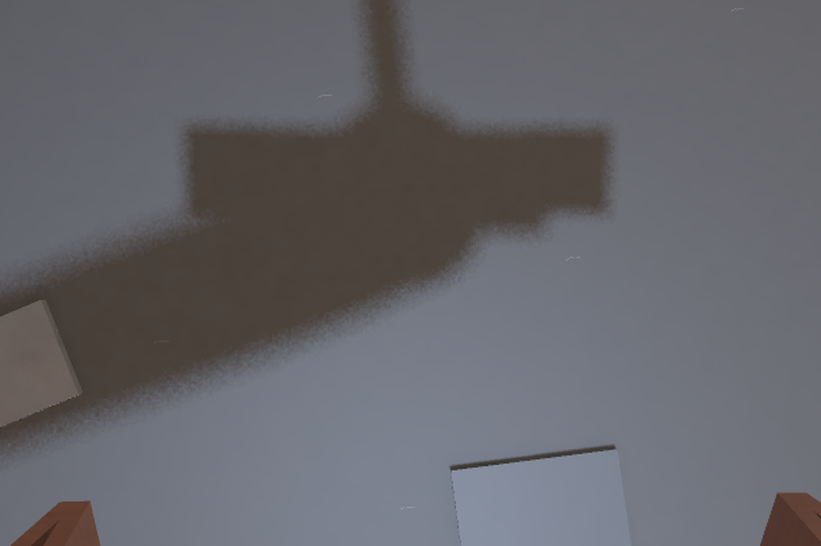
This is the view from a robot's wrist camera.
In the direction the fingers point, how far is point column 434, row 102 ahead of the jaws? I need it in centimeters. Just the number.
31.2

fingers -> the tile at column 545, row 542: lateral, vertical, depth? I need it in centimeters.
right 8.3, down 20.7 and forward 19.6

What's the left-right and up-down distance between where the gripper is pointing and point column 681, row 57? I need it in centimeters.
right 16.0 and up 1.8

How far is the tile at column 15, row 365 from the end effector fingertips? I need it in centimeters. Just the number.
34.4

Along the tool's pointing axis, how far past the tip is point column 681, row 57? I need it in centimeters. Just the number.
31.7

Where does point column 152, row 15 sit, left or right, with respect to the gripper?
left

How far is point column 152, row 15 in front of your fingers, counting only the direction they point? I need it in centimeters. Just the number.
34.1

